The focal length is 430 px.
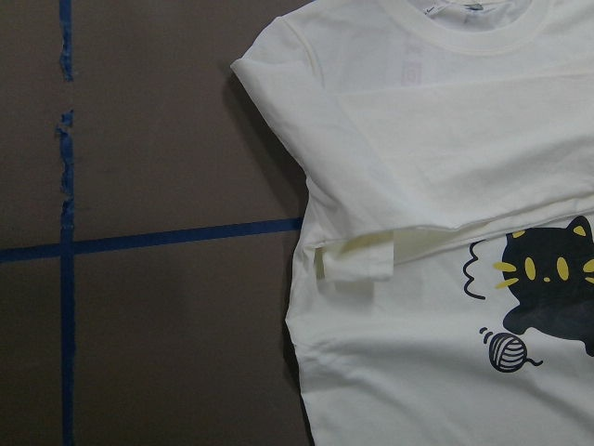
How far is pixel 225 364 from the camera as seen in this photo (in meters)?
0.316

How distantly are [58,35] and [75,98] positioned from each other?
0.209 ft

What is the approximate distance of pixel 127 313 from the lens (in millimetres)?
317

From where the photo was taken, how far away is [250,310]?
1.080 feet

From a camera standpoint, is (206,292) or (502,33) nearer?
(206,292)

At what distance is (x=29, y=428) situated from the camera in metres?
0.290

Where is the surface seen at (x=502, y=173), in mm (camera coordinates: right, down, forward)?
(183, -47, 385)

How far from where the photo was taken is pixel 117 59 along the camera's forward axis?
0.371 metres

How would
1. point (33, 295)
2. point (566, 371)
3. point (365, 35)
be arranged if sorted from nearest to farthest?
point (33, 295), point (566, 371), point (365, 35)

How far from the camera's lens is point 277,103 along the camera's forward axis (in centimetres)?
35.5

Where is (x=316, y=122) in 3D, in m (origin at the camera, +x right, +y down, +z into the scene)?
(0.016, -0.085, 0.355)

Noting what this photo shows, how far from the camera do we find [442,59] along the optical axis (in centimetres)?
41.5

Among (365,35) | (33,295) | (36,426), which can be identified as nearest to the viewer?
(36,426)

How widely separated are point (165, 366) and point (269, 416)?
0.083 meters

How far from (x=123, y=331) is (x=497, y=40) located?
43.4 centimetres

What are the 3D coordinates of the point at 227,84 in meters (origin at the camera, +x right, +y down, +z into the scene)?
(-0.061, -0.124, 0.379)

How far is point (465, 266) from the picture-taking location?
0.358 metres

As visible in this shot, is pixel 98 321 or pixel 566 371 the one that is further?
pixel 566 371

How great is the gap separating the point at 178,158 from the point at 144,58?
9.9 centimetres

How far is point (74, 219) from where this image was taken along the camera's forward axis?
330 mm

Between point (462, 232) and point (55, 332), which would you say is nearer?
point (55, 332)

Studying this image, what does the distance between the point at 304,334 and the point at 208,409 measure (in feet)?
0.284

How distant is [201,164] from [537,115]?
318mm
